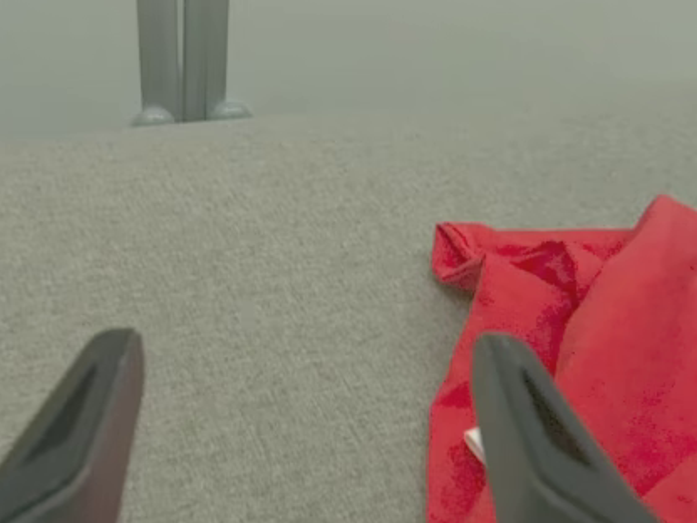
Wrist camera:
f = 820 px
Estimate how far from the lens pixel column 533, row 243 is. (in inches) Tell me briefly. Somewhere near 11.3 inches.
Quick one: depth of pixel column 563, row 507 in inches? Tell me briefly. Close to 3.2 inches.
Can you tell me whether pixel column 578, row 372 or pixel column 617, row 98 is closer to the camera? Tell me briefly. The nearer one is pixel column 578, row 372.
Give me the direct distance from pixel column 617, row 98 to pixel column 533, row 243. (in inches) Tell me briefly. roughly 9.9 inches
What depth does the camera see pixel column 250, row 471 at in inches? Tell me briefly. The camera is 8.7 inches from pixel column 250, row 471.
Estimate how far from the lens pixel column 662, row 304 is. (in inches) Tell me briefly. Its depth is about 9.8 inches.
